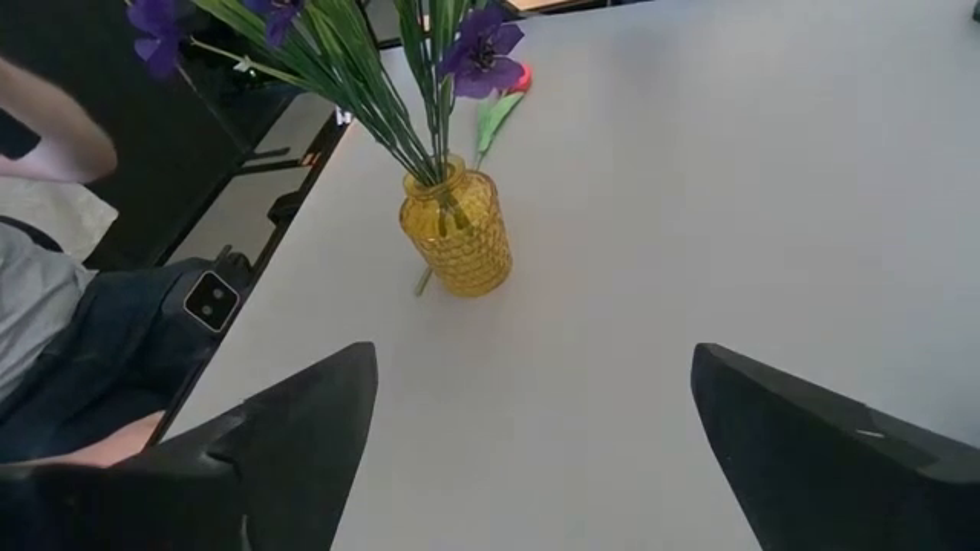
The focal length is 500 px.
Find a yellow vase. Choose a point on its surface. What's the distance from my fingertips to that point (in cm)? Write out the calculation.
Where the fingertips would meet: pixel (540, 363), depth ≈ 10.9 cm
Yellow vase: pixel (450, 216), depth ≈ 33.7 cm
Ahead = object depth - fingertip depth = 33.7 - 10.9 = 22.8 cm
Right of the fingertips ≈ -3.9 cm
Down from the fingertips ≈ -6.1 cm
Distance = sqrt(ahead^2 + right^2 + down^2) = sqrt(22.8^2 + (-3.9)^2 + (-6.1)^2) = 23.9 cm
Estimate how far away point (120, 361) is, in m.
0.501
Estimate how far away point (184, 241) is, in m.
2.210
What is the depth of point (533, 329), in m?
0.353
